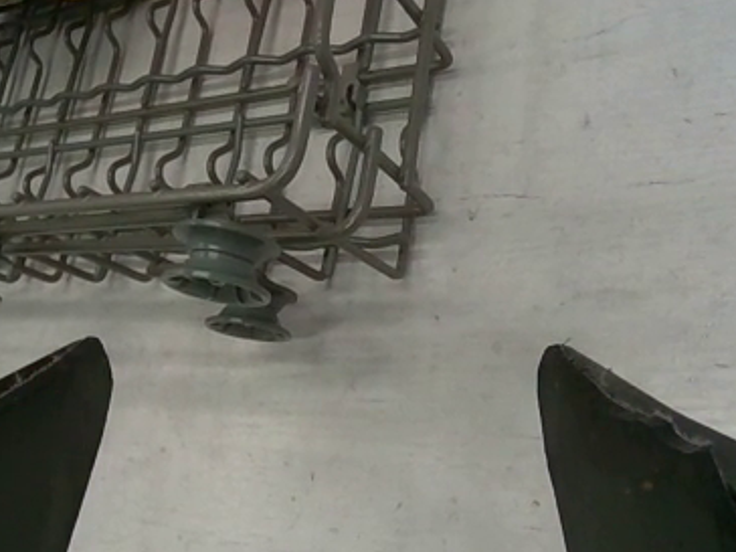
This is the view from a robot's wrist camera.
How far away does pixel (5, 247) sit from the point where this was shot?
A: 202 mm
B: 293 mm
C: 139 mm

B

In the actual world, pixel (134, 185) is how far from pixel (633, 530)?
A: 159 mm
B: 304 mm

B

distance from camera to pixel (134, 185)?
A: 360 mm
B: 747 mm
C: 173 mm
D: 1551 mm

A

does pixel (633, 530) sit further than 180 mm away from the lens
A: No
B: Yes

A

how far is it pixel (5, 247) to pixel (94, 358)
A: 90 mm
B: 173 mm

B

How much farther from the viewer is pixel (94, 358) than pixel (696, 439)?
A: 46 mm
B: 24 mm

A

